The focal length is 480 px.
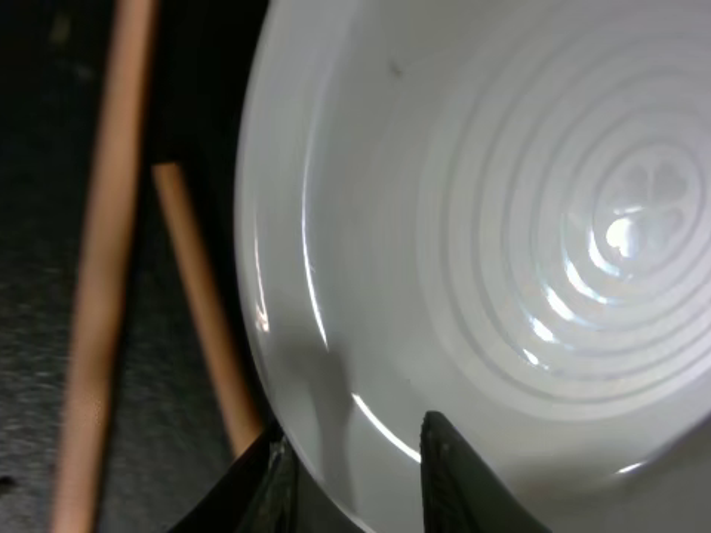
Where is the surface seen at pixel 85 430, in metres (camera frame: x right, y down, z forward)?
(-0.052, 0.031, 0.092)

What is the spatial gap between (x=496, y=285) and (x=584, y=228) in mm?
25

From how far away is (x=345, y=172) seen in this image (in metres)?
0.092

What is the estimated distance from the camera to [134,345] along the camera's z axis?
0.095 m

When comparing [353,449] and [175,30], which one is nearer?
[175,30]

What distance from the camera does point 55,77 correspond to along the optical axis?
79 mm

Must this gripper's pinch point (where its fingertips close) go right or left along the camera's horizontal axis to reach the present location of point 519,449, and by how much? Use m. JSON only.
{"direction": "right", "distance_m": 0.042}

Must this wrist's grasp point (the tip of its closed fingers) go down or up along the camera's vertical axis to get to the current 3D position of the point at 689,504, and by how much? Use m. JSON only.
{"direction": "down", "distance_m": 0.033}

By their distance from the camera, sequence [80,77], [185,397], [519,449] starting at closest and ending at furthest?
[80,77] → [185,397] → [519,449]

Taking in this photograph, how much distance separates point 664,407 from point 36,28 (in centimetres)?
16.9

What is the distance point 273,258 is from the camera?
0.092 meters

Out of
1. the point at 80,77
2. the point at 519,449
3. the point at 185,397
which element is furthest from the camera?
the point at 519,449

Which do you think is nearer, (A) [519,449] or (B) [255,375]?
(B) [255,375]

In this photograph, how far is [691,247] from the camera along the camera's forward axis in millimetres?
120

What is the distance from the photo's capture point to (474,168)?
99 millimetres

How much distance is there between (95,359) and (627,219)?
0.119 metres

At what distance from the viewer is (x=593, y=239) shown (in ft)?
0.366

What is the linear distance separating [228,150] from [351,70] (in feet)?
0.087

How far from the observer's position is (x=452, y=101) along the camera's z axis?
0.094 m

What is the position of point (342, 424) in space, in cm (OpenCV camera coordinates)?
(-0.3, 3.4, 10.5)

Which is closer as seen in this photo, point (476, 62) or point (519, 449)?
point (476, 62)

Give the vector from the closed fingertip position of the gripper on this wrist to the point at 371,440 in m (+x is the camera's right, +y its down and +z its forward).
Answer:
(0.003, 0.005, 0.013)

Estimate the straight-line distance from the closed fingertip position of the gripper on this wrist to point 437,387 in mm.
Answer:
25

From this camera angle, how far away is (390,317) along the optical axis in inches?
4.06

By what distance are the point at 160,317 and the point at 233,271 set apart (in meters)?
0.017

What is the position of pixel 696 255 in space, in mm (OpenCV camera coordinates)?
(88, -3, 121)

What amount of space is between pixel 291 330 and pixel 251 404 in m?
0.019
